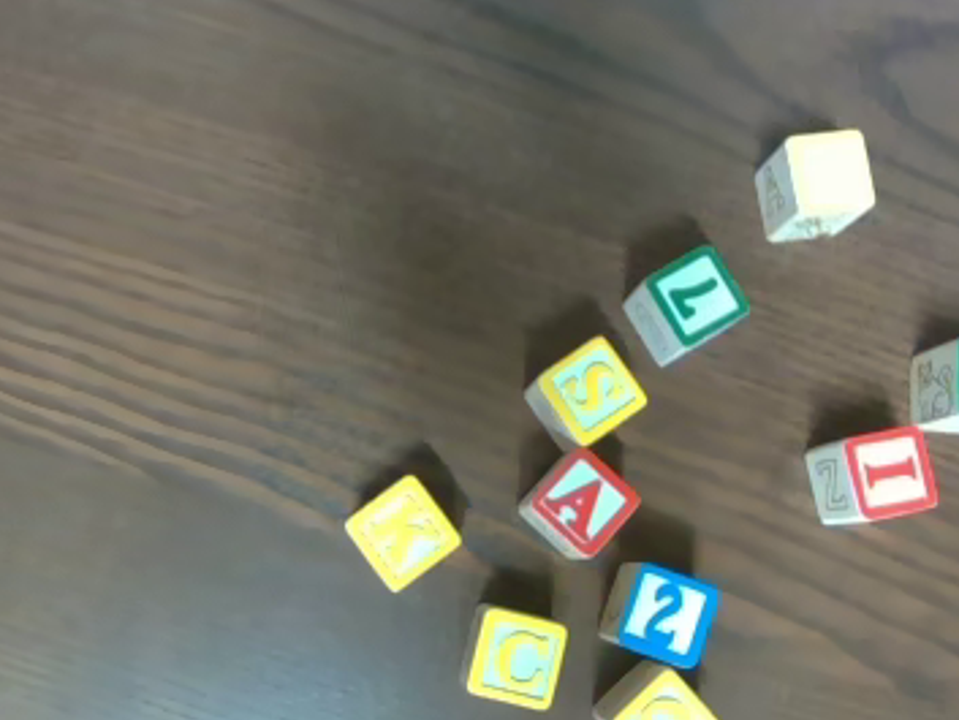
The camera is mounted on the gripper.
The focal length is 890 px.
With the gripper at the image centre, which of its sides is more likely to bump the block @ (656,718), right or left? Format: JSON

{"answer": "right"}

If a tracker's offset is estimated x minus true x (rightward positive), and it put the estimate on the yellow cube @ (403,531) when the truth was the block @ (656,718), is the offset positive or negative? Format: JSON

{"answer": "negative"}

